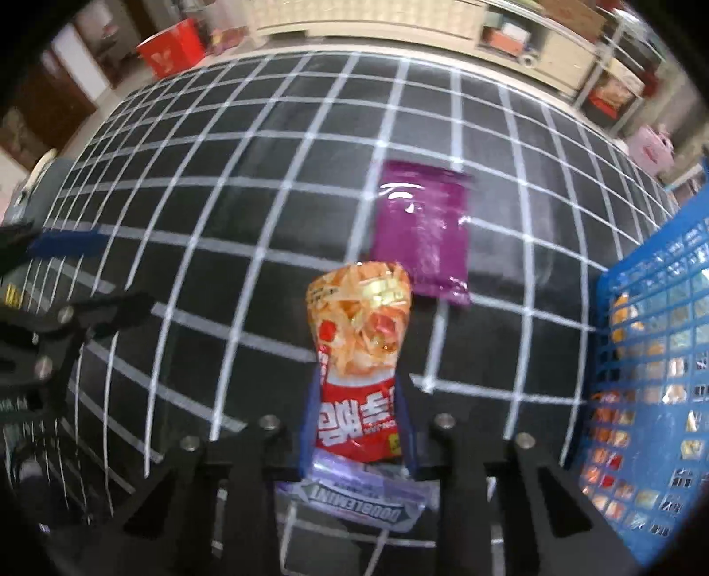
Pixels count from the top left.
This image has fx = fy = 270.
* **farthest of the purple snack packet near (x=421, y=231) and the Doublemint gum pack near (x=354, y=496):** purple snack packet
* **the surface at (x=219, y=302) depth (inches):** 5
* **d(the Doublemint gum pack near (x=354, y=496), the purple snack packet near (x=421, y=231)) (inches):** 5
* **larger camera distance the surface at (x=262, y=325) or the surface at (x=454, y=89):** surface at (x=454, y=89)
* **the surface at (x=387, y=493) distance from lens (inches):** 3
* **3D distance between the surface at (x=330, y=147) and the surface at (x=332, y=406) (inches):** 6
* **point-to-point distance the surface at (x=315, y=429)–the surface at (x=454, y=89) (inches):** 10
